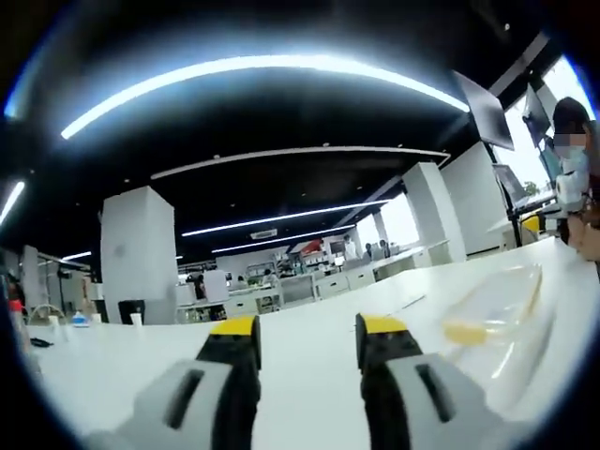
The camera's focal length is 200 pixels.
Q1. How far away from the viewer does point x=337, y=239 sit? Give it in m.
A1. Around 5.469 m.

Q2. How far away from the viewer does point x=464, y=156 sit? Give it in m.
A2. Around 3.561 m.

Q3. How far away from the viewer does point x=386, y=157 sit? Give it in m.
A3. Around 3.700 m.

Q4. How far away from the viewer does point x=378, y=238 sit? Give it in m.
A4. Around 5.574 m.

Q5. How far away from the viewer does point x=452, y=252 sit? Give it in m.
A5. Around 3.301 m.

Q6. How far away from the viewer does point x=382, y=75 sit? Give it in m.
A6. Around 1.527 m.

